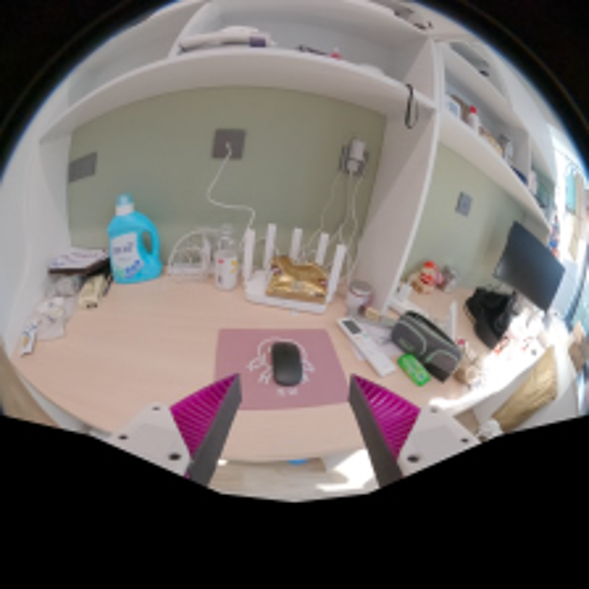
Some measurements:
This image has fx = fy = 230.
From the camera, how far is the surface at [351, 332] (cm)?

about 54.5 cm

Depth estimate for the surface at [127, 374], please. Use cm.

about 34.5 cm

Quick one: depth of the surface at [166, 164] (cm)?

about 53.0 cm

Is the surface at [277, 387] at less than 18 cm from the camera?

no

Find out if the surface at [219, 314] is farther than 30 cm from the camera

yes

